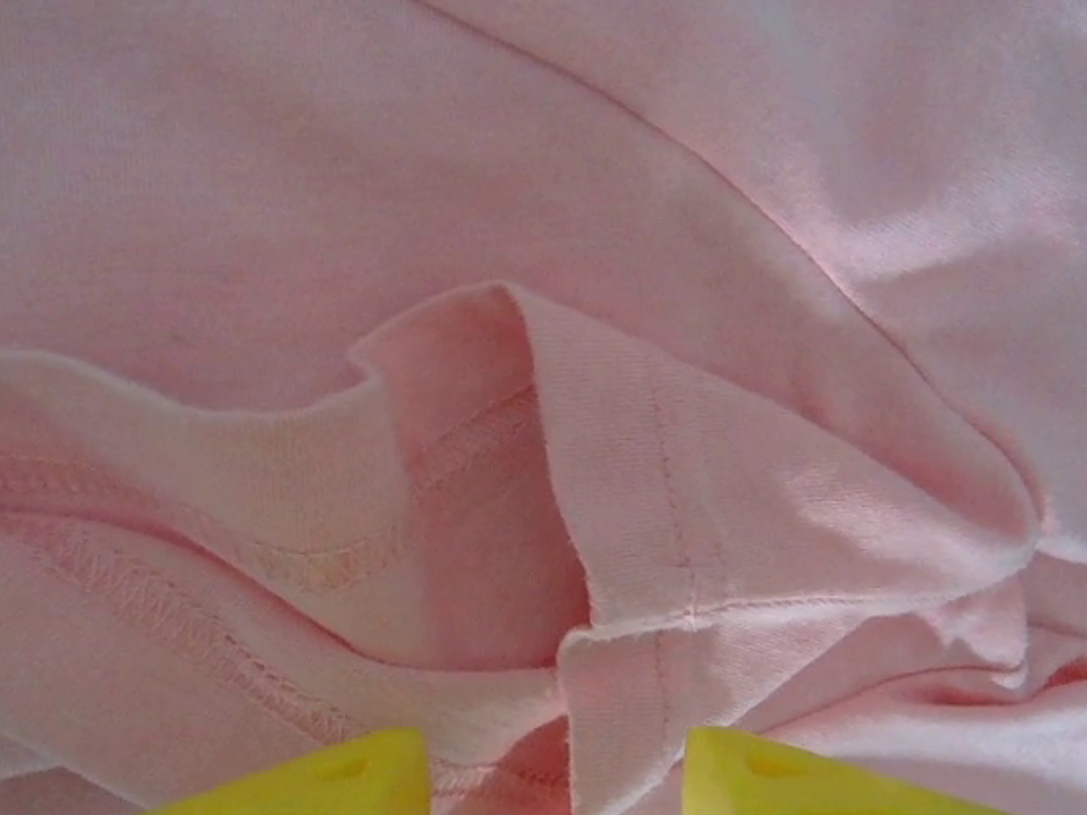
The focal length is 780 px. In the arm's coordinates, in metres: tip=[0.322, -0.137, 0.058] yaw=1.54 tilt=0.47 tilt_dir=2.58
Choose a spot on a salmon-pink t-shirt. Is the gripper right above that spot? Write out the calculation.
Salmon-pink t-shirt: pixel (719, 237)
Where the gripper would land: (526, 723)
Error right in the image ≈ 0.031 m
Error up in the image ≈ 0.069 m
Image right, in the arm's axes = (cos(yaw), sin(yaw)) = (cos(1.54), sin(1.54)) = (0.031, 1.000)
Image up, in the arm's axes = (-sin(yaw), cos(yaw)) = (-1.000, 0.031)
Move = error right * image right + error up * image up = 0.031 * (0.031, 1.000) + 0.069 * (-1.000, 0.031) = (-0.068, 0.033) m
Target = tip + move = (0.322, -0.137) + (-0.068, 0.033) = (0.254, -0.104) m
Length of the move = sqrt((-0.068)^2 + 0.033^2) = 0.076 m
Lined up (within 0.02 m)? 0.076 >= 0.02, so no
